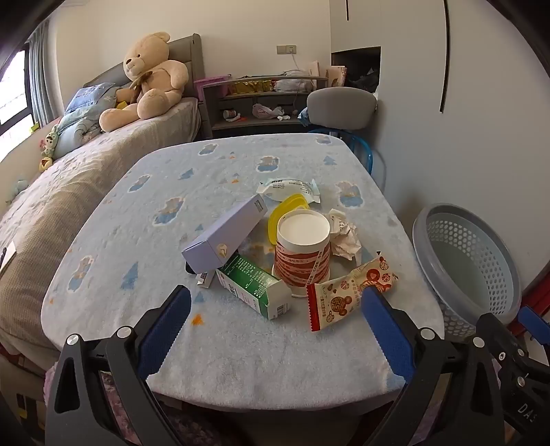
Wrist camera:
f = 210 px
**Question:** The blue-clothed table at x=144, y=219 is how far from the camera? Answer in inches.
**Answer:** 14

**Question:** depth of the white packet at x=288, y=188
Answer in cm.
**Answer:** 35

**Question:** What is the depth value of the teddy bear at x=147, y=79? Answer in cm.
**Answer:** 105

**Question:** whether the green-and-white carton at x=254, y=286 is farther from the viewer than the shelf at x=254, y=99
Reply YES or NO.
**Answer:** NO

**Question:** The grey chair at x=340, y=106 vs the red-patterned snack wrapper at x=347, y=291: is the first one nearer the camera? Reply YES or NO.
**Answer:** NO

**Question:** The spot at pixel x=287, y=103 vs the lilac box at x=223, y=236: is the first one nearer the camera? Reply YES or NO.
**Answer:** NO

